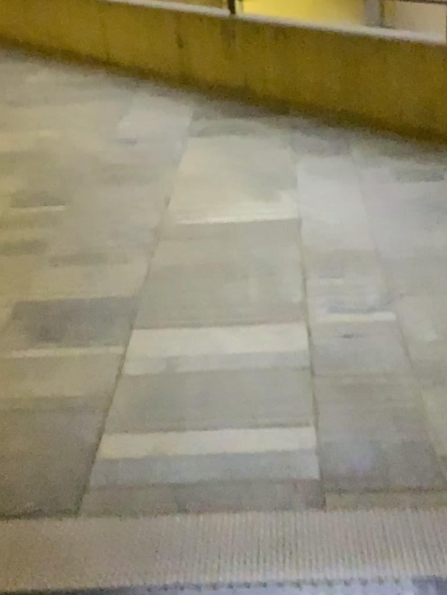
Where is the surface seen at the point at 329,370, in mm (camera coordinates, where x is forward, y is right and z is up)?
(2779, 316, -219)

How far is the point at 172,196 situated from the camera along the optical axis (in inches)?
166

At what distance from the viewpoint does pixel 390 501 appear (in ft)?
7.28

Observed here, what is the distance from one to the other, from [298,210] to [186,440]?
67.1 inches

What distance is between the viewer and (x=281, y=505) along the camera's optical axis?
7.34 feet

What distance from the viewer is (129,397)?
2.73 metres

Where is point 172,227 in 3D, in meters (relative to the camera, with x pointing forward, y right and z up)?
(3.89, -0.21, 0.29)

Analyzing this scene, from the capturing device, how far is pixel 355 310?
311cm

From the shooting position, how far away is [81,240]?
3.83 m

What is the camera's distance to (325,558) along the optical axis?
6.74ft

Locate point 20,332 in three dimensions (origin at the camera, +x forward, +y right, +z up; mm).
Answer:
(3142, -678, -114)

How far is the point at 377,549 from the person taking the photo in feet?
6.80

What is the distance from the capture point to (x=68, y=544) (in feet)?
7.00
